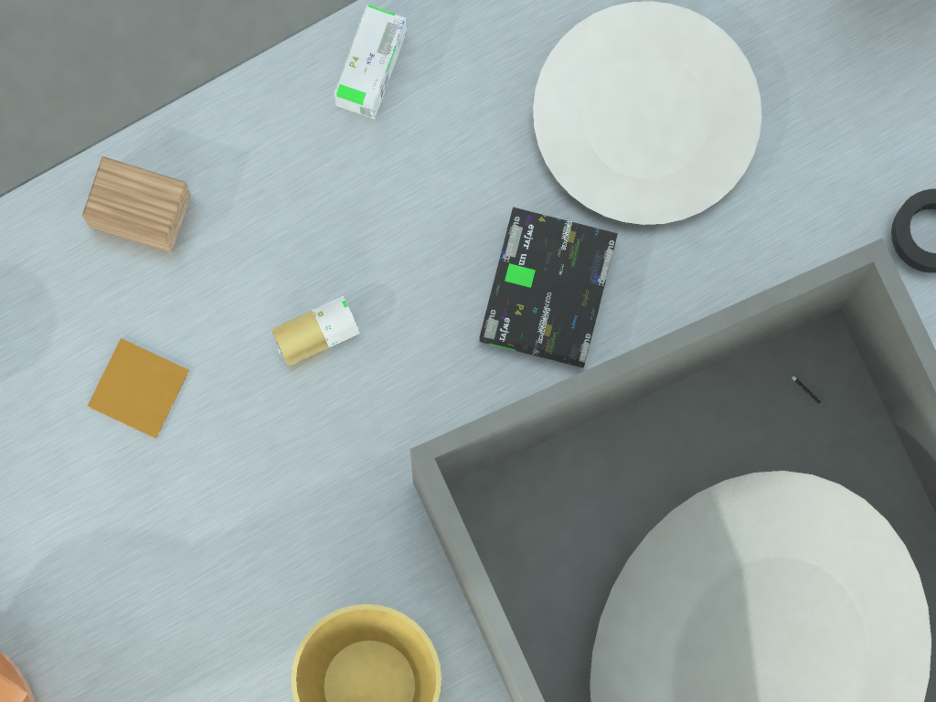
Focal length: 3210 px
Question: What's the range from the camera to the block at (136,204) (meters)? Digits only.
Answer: 1.99

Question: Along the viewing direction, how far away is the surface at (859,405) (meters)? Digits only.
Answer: 2.01

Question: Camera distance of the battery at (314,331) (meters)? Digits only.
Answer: 2.00

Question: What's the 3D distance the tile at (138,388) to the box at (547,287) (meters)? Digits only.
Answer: 0.26

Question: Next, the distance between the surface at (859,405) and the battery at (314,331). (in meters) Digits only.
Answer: 0.34

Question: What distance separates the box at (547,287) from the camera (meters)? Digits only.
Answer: 2.00

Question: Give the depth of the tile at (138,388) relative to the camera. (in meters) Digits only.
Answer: 2.01

